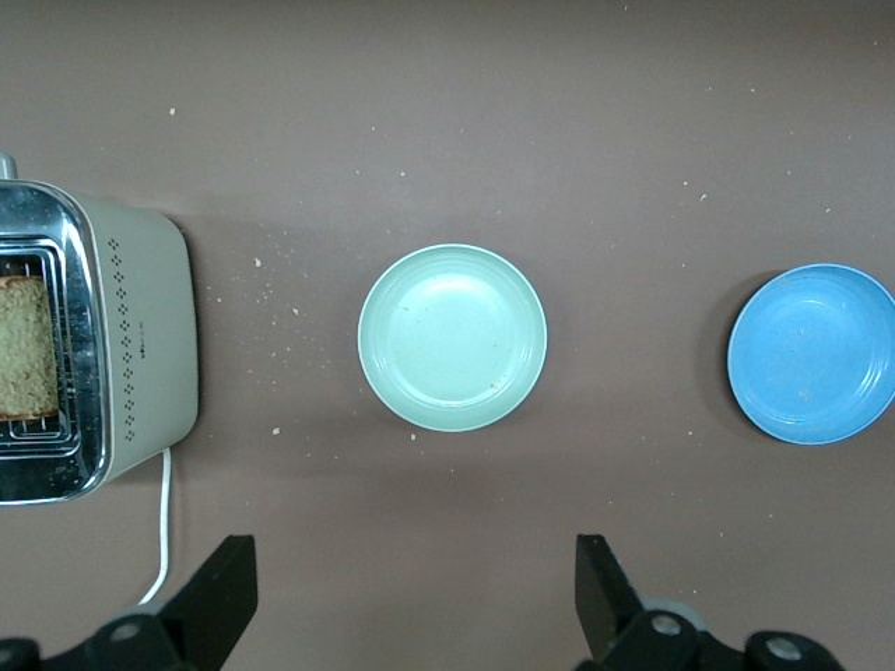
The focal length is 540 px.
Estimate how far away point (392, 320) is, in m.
0.582
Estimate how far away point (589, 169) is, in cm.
57.5
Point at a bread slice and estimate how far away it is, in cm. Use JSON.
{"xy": [30, 387], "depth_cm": 40.1}
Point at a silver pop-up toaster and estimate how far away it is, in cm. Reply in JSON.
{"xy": [109, 262], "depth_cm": 42.3}
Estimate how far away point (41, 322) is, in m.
0.404
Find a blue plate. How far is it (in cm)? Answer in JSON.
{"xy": [813, 338], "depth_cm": 59.0}
